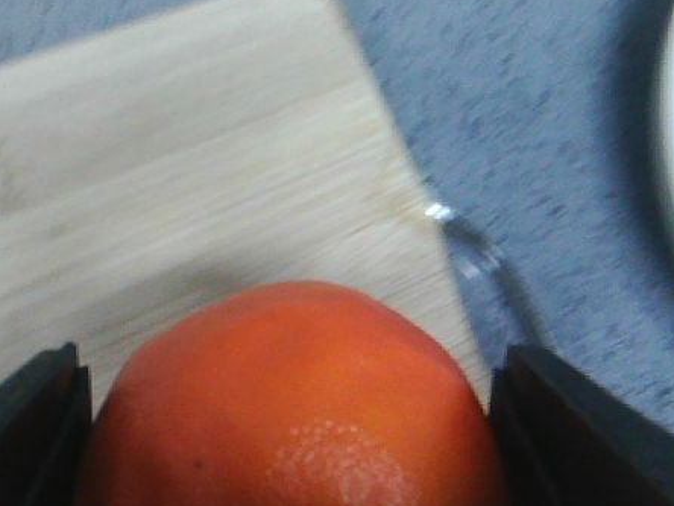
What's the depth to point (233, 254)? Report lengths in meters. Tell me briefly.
About 0.188 m from the camera.
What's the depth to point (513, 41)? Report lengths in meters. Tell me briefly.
About 0.240 m from the camera.
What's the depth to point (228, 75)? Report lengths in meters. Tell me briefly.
About 0.195 m from the camera.
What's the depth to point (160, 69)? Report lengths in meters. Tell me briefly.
About 0.190 m from the camera.
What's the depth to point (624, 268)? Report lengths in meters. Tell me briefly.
About 0.236 m from the camera.
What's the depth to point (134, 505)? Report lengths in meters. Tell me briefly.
About 0.095 m from the camera.
